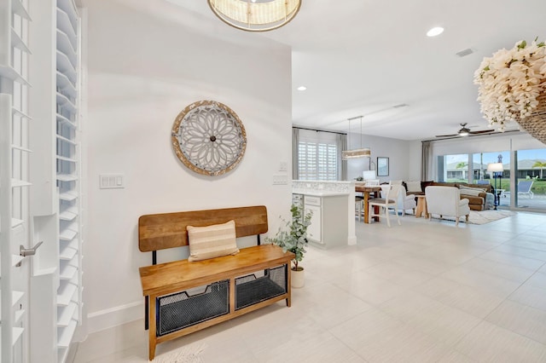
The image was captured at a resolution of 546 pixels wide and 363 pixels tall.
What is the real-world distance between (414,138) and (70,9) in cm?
1145

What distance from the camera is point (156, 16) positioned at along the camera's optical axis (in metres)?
2.11

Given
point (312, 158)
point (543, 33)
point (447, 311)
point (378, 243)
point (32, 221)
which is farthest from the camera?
point (312, 158)

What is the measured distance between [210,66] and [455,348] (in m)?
3.00

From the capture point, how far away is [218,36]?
2.40 meters

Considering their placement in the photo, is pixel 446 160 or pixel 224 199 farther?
pixel 446 160

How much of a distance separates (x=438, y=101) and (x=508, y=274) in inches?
143

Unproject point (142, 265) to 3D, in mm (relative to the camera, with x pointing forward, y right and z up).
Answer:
(2051, -1096, -708)

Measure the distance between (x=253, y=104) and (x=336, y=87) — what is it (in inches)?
91.5

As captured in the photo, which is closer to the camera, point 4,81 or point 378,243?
point 4,81

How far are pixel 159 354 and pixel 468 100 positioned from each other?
6408 mm

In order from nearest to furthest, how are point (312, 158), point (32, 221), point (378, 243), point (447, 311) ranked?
point (32, 221) < point (447, 311) < point (378, 243) < point (312, 158)

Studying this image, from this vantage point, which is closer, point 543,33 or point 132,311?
point 132,311

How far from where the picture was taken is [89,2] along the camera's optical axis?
6.12 ft

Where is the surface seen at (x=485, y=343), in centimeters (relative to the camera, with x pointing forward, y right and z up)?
(171, 150, -114)

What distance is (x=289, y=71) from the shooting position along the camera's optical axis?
285cm

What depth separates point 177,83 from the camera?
7.18 ft

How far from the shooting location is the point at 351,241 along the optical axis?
13.6ft

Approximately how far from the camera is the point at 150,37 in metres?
2.08

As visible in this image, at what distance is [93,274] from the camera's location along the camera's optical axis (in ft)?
6.19

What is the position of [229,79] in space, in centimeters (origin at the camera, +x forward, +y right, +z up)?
(245, -44, 103)

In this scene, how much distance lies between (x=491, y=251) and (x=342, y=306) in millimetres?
3085

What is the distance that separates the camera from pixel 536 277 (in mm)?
2797
